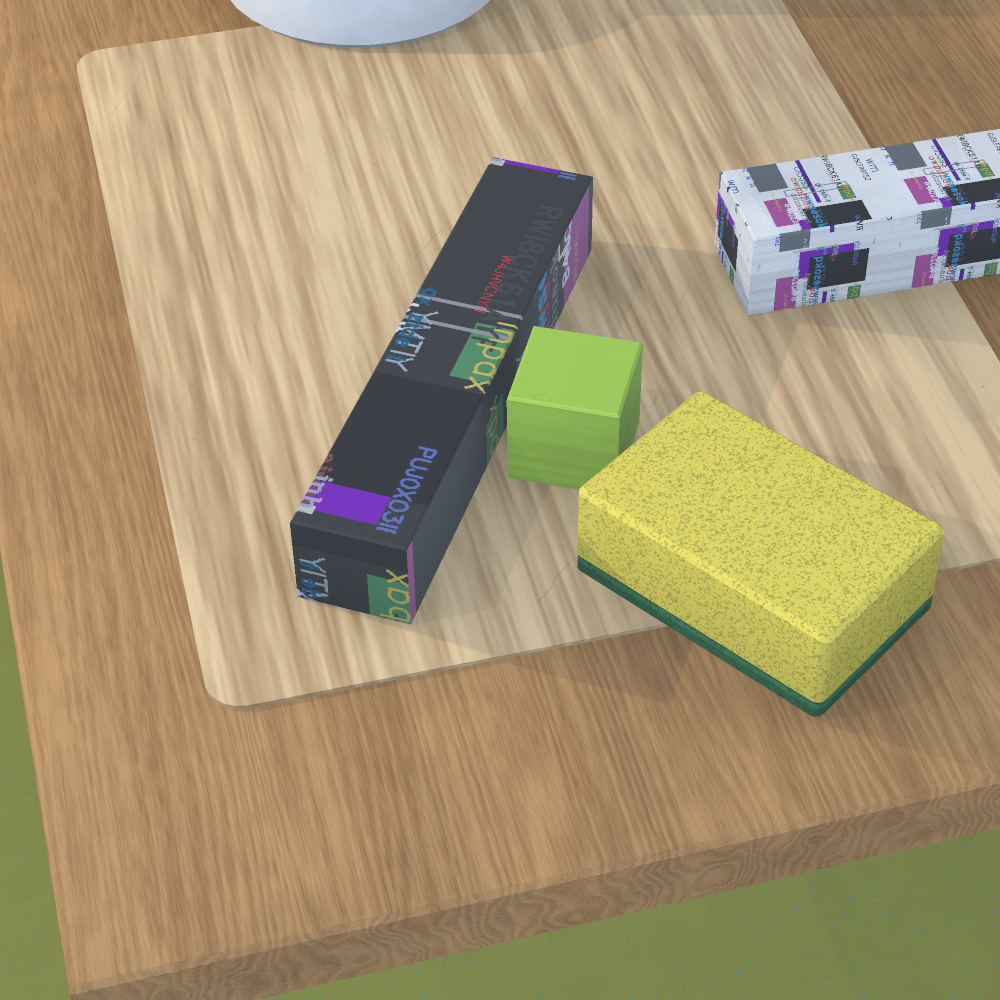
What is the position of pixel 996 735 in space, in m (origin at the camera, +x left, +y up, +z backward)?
(-0.159, -0.075, -0.738)

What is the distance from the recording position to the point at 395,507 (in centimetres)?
75.8

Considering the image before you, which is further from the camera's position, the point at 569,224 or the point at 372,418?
the point at 569,224

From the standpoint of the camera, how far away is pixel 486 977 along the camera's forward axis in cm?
148.8

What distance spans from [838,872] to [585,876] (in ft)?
2.866

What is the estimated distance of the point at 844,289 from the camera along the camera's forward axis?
0.882 meters

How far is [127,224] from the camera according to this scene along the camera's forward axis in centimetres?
92.4

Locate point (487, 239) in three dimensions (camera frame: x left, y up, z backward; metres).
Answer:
(0.005, 0.097, -0.855)

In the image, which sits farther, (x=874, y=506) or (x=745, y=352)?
(x=745, y=352)

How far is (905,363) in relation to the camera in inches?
33.88

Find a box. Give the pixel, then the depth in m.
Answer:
(441, 394), 0.796 m

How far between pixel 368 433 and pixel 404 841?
0.147 m

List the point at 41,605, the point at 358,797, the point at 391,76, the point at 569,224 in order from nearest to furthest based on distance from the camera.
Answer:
the point at 358,797 < the point at 41,605 < the point at 569,224 < the point at 391,76

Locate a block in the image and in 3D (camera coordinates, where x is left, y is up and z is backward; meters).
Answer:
(572, 406), at (-0.025, 0.032, -0.788)

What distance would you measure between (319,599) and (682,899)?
15.9 cm

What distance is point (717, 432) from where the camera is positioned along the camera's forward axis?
0.779 meters

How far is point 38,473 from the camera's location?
82.6cm

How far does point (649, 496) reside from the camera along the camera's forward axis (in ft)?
2.487

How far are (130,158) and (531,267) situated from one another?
206 millimetres
